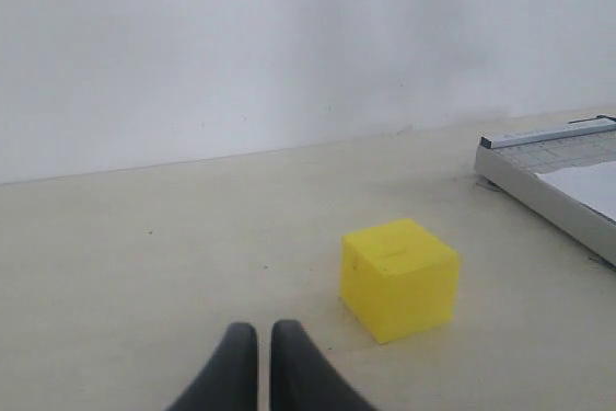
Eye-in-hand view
**Determine whether the yellow cube is narrower than 4 cm. (yes/no)**
No.

**What's nearer the camera in this picture, the yellow cube or the white paper?**
Going with the yellow cube.

**How far from the yellow cube seen at (x=398, y=270) is the white paper seen at (x=590, y=184)? Report lengths in cm.**
I'd say 26.7 cm.

